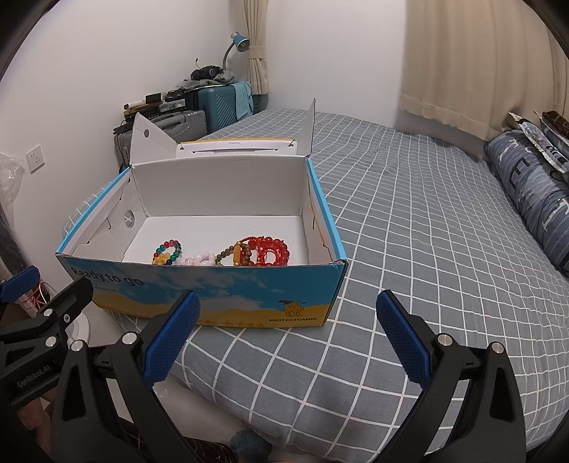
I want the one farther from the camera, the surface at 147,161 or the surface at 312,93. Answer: surface at 312,93
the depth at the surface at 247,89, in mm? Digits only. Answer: 1110
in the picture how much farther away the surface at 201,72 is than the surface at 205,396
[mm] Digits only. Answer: 719
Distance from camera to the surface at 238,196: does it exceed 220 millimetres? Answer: Yep
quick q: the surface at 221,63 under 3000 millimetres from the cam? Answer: Yep
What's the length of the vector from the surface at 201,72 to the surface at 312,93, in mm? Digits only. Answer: 676
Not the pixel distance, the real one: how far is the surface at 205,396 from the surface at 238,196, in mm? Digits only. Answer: 323
